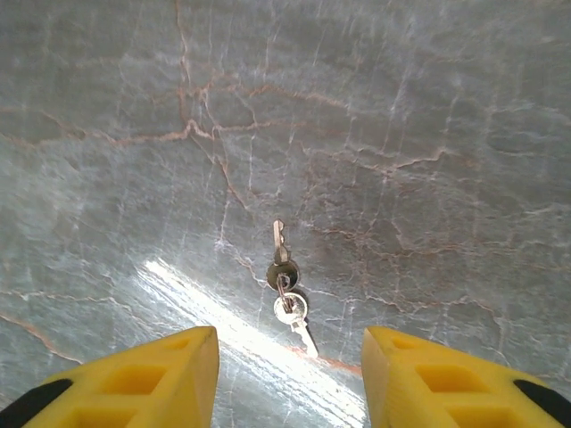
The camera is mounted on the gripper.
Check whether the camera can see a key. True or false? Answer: True.
